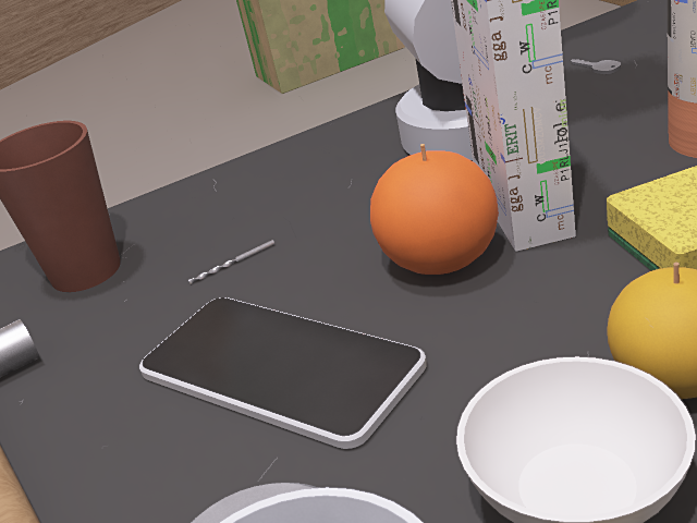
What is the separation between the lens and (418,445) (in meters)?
0.44

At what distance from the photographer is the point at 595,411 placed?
0.42 m

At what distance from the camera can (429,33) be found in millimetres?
624

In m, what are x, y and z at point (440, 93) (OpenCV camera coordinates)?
(0.067, -0.122, 0.669)

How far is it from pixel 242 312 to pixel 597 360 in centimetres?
22.5

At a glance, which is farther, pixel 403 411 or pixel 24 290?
pixel 24 290

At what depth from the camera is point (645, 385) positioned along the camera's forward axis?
0.40 m

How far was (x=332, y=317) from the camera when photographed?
547 mm

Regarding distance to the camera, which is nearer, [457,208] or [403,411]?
[403,411]

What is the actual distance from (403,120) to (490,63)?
0.590 ft

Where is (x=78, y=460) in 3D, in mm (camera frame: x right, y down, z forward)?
(-142, 104, 483)

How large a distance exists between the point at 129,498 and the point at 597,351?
248 mm

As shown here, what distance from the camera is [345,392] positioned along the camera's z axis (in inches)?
18.67

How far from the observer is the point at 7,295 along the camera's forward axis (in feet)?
2.11

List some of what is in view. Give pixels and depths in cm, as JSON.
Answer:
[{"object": "cup", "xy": [56, 202], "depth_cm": 58.7}]

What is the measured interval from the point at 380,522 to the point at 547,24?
31.6cm

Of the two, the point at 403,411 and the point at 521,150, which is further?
the point at 521,150

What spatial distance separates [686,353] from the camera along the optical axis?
0.40m
